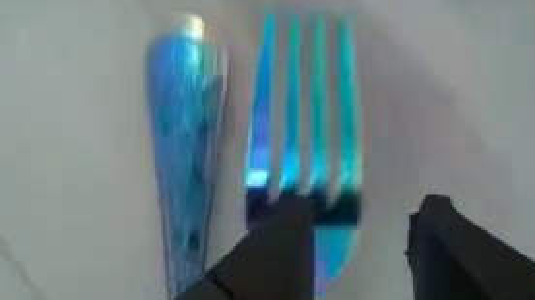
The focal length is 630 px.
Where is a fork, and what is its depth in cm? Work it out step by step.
Position in the image: (305, 136)
Endpoints: (249, 149), (364, 156)
Size in the image = √((364 - 249)² + (156 - 149)²) = 115 px
Physical size ≈ 2.7 cm
Distance = focal length × physical size / size in the image = 630 × 2.7 / 115 = 14.8 cm
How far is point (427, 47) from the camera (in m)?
0.160
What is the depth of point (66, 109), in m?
0.155
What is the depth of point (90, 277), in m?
0.151
